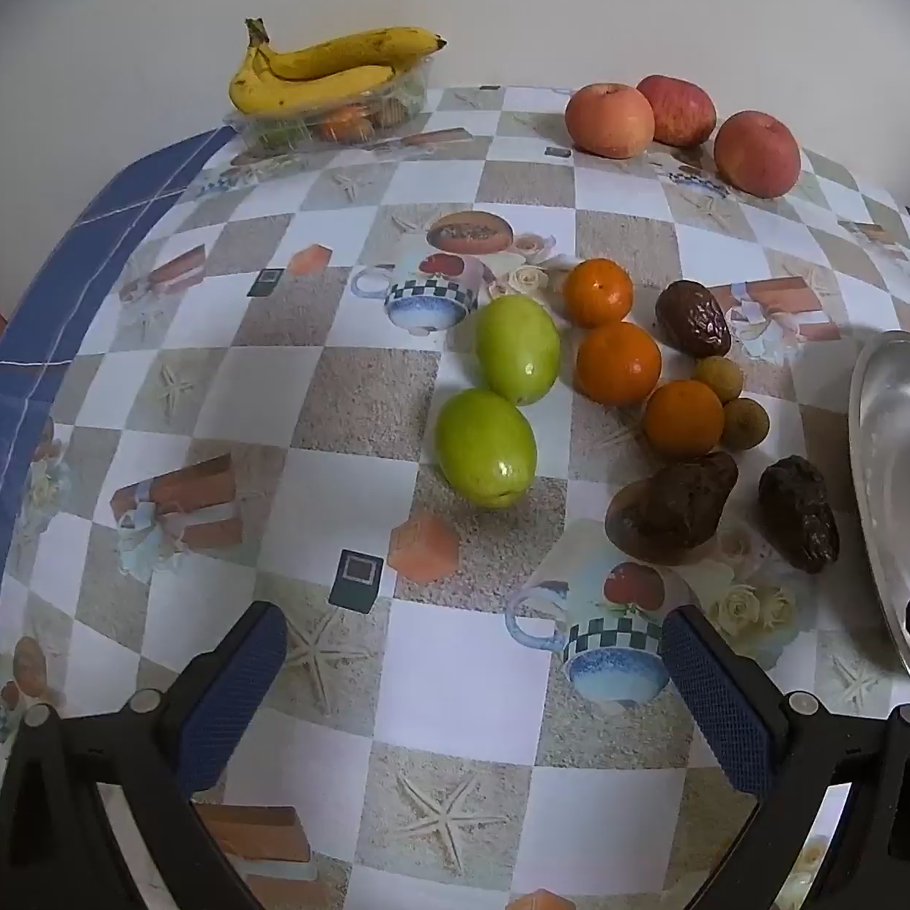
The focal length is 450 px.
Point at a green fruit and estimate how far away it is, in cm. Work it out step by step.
Position in the image: (484, 442)
Edge pixels: (443, 406), (526, 489)
Apparent size = √((526 − 443)² + (489 − 406)²) = 117 px
Actual size ≈ 4.6 cm
Distance = focal length × actual size / apparent size = 450 × 4.6 / 117 = 17.7 cm
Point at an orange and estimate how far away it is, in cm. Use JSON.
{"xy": [618, 359], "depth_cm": 18.2}
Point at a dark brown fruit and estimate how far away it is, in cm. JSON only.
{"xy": [793, 498], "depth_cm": 15.6}
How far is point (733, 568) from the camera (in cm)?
17.3
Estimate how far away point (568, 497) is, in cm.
19.1
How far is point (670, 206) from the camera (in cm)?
25.0
